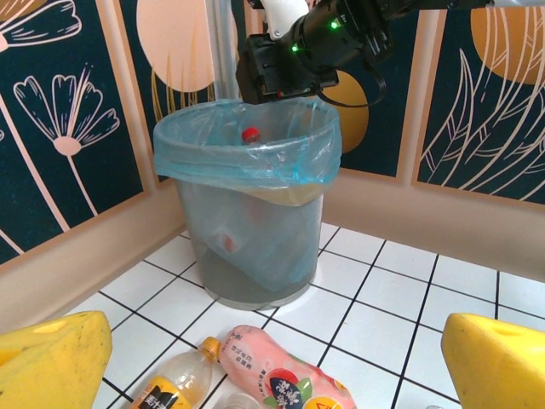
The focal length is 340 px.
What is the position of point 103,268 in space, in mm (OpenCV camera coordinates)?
(-322, 120, 643)

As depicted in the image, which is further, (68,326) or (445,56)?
(445,56)

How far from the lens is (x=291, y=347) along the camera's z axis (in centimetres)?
47.9

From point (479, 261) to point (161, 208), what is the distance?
2.214 ft

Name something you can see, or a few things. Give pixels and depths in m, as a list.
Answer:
- pink bottle (281,371): 0.382 m
- bin (247,213): 0.446 m
- orange-capped bottle (174,388): 0.370 m

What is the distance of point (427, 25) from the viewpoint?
1.822 feet

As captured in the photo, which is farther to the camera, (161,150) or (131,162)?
(131,162)

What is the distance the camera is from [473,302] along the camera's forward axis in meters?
0.54

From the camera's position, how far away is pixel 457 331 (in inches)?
3.42

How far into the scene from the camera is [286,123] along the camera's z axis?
58.3cm

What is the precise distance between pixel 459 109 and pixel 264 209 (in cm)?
40.7

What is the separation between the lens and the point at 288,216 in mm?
460

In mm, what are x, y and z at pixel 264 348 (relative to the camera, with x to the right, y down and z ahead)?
(-8, 171, 407)

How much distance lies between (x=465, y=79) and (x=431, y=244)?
0.33 metres

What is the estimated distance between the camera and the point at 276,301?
53.5 cm

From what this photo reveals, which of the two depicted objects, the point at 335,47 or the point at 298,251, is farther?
the point at 298,251

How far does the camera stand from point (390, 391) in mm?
416

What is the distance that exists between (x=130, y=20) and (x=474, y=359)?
67.8 centimetres
